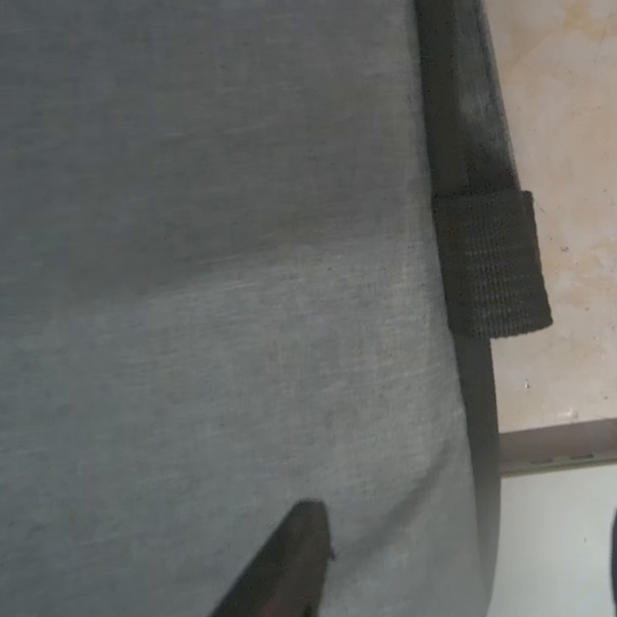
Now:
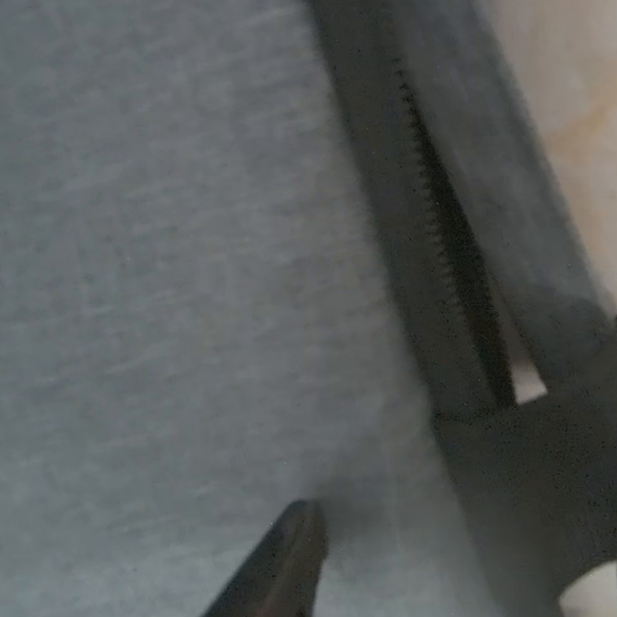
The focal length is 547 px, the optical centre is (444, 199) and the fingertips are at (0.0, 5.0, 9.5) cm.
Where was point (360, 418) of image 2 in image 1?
[393, 187]
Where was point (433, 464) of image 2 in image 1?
[429, 228]
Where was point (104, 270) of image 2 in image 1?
[238, 63]
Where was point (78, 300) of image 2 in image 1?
[213, 81]
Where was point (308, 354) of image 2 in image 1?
[368, 137]
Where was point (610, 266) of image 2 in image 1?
[515, 148]
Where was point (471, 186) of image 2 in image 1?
[461, 65]
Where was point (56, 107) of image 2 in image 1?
out of view
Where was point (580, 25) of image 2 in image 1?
[512, 7]
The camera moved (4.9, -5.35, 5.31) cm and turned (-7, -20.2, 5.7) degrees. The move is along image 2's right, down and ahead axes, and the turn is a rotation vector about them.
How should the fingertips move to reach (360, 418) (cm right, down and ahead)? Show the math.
Match in image 1: (393, 187)
Lens distortion: small
Without the rotation = (393, 187) rotated by (7, 20.2, -5.7) degrees = (585, 113)
Parallax in y = 113 − 418 = -305 px
Pixels from centre = 113 − 199 = -86 px
Depth = (focal length × move down − pixels from centre × move ahead) / parallax = (547 × (-5.35) − (-86) × 5.31) / (-305) = (-2926.45 − (-456.66)) / (-305) = -2469.79 / (-305) = 8.1 cm
Right of the camera ≈ -1.3 cm
Down from the camera ≈ 3.0 cm
From the fingertips = (right, down, depth) − fingertips = (-1.3, 3.0, 8.1) − (0.0, 5.0, 9.5) = (-1.3, -2.0, -1.4) cm
Between the fingers? no
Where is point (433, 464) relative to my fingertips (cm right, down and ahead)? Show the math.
Match in image 1: (429, 228)
Lens distortion: small
Without the rotation = (429, 228) rotated by (7, 20.2, -5.7) degrees = (628, 152)
Parallax in y = 152 − 464 = -312 px
Pixels from centre = 152 − 199 = -47 px
Depth = (focal length × move down − pixels from centre × move ahead) / parallax = (547 × (-5.35) − (-47) × 5.31) / (-312) = (-2926.45 − (-249.57)) / (-312) = -2676.88 / (-312) = 8.6 cm
Right of the camera ≈ -0.2 cm
Down from the camera ≈ 3.9 cm
From the fingertips = (right, down, depth) − fingertips = (-0.2, 3.9, 8.6) − (0.0, 5.0, 9.5) = (-0.2, -1.1, -0.9) cm
Between the fingers? maybe
